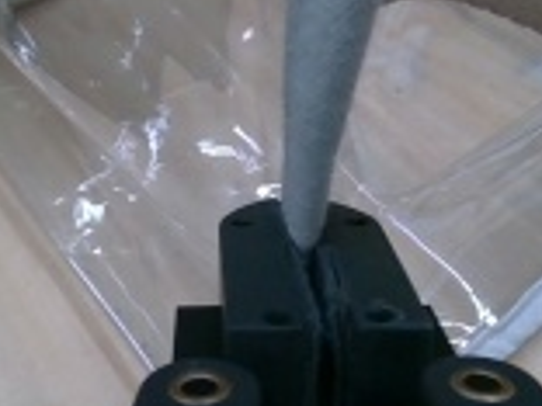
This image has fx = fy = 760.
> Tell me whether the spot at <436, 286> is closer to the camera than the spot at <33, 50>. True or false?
true
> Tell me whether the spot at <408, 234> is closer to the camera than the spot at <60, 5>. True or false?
true
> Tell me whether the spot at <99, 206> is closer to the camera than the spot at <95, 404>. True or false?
false
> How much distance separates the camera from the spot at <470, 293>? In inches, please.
9.5 in
